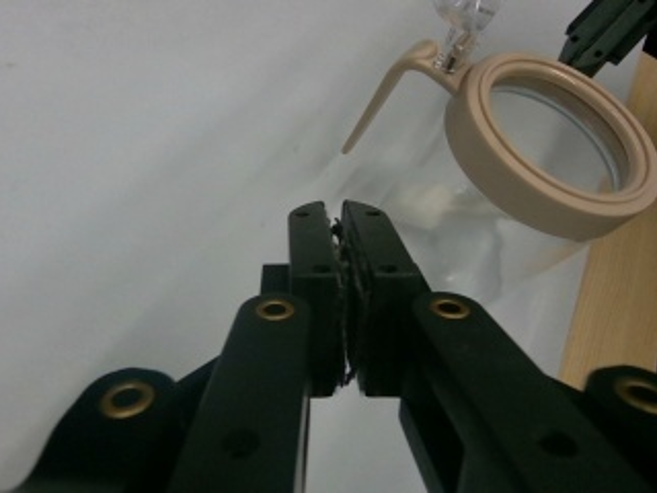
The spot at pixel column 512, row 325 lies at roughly 0.235 m from the camera.
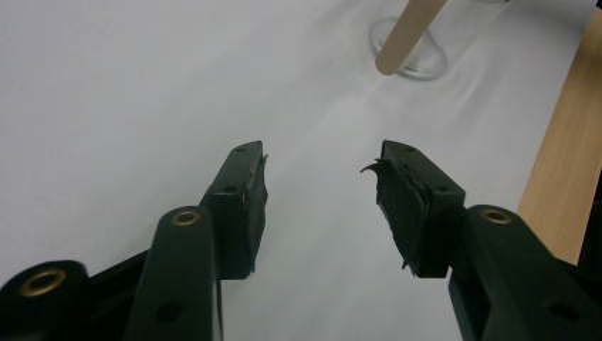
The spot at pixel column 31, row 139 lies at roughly 0.169 m from the camera.
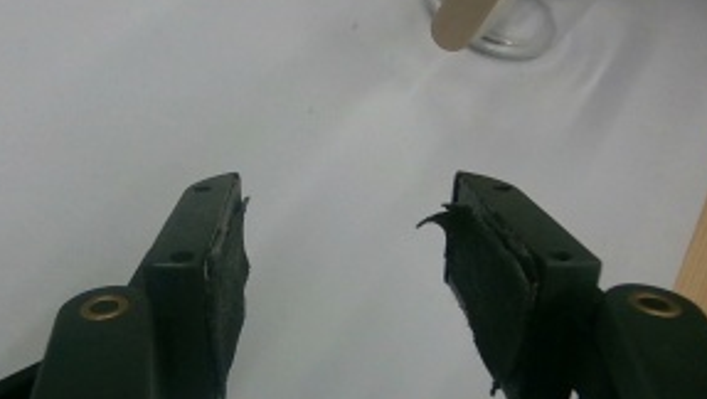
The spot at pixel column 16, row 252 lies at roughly 0.160 m from the camera.
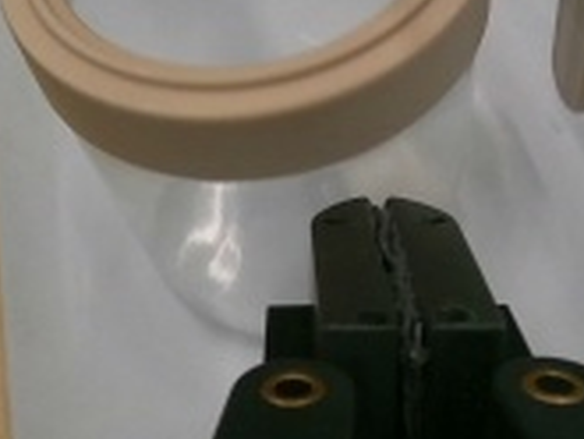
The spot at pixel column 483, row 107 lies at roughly 0.212 m from the camera.
